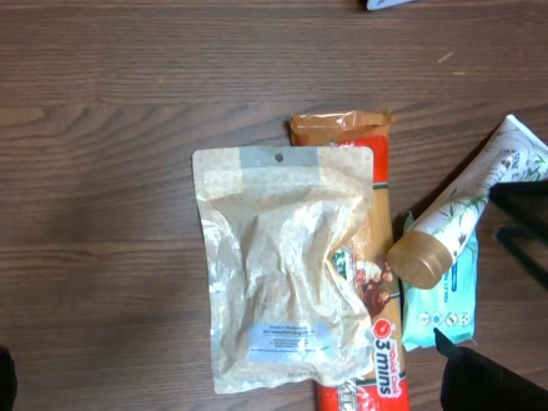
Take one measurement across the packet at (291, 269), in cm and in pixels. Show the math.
Actual span ~ 21.5 cm
Edges: (281, 147), (301, 380)
Span in pixels = sqrt((301 - 281)**2 + (380 - 147)**2) = 234 px
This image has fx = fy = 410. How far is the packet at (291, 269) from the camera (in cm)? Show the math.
Depth = focal length * actual span / span in pixels = 410 * 21.5 / 234 = 37.7 cm
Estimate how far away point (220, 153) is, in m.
0.379
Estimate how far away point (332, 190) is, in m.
0.339
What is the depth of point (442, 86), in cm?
40.9
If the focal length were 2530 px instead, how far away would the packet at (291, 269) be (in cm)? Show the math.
Depth = focal length * actual span / span in pixels = 2530 * 21.5 / 234 = 232.5 cm
